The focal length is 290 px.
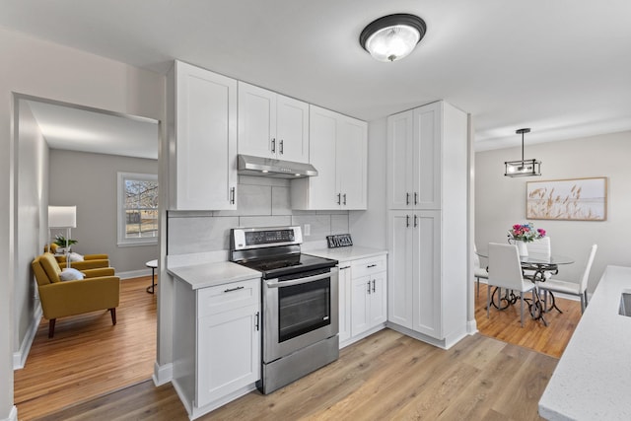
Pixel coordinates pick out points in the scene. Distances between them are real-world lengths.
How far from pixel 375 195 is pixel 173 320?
2.40m

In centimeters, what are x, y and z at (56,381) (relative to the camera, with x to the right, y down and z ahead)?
(-211, 139, 237)

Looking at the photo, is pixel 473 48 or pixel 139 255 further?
pixel 139 255

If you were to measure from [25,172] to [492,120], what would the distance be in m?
5.10

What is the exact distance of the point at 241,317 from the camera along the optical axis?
2.07 m

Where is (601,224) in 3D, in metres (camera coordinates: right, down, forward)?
(3.98, 0.19, 4.04)

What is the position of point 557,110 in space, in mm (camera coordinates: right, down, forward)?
(2557, -1052, 3070)

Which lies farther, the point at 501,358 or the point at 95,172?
the point at 95,172

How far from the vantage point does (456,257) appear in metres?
3.02

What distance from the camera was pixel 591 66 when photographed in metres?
2.11

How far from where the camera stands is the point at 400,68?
216cm

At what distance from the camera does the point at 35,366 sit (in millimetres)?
2604

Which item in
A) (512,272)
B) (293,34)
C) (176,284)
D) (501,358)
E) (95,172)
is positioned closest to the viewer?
(293,34)

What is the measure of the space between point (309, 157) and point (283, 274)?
1.21 meters

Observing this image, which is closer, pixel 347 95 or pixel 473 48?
pixel 473 48

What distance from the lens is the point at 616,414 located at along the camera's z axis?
0.70 metres

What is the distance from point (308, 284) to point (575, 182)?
14.4 feet

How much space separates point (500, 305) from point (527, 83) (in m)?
2.92

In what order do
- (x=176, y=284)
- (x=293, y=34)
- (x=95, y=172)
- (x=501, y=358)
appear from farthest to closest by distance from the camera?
(x=95, y=172) → (x=501, y=358) → (x=176, y=284) → (x=293, y=34)

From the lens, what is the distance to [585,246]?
4.19m

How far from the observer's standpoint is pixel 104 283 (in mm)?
3406

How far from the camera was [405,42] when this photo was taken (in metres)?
1.67

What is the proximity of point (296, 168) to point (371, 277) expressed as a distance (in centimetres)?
140
